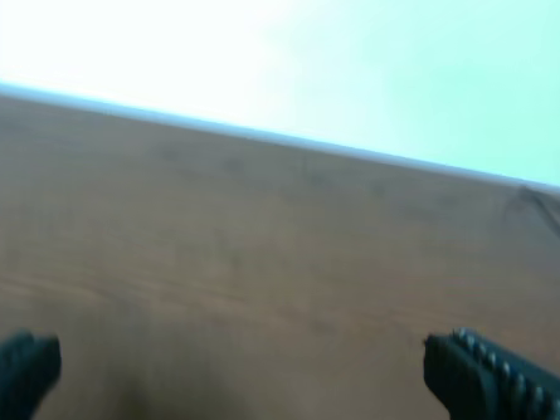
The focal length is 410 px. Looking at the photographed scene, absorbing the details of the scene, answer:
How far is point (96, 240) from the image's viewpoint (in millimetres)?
358

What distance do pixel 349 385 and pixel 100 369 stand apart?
183mm

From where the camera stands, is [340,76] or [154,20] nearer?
[154,20]

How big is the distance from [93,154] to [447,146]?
52.4 centimetres

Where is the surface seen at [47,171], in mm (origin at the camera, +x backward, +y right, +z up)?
(-414, -248, 41)

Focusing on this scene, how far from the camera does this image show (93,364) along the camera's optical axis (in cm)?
27.0

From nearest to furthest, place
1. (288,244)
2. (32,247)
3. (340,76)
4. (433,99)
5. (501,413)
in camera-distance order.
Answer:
(501,413) → (32,247) → (288,244) → (340,76) → (433,99)

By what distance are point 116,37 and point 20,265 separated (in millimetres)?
328

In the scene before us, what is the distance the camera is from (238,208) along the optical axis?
0.455 metres

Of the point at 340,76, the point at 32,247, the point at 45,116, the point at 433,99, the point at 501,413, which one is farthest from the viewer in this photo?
the point at 433,99

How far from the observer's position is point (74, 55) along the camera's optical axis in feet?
1.680

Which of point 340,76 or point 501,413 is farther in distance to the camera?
point 340,76

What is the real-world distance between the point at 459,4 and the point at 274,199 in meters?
0.349

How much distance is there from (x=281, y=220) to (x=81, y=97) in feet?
1.100

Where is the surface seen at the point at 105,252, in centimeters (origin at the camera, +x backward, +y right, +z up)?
(-35.1, -15.6, -3.8)

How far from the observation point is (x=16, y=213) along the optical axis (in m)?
0.357

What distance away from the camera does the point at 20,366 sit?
0.081 m

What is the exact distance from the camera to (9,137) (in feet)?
1.456

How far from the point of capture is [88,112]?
0.534 meters

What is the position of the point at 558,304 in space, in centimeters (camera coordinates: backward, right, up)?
(-47.3, 30.6, -10.5)

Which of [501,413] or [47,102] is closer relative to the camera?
[501,413]

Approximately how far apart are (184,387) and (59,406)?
0.258 feet

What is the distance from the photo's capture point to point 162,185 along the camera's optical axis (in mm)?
449
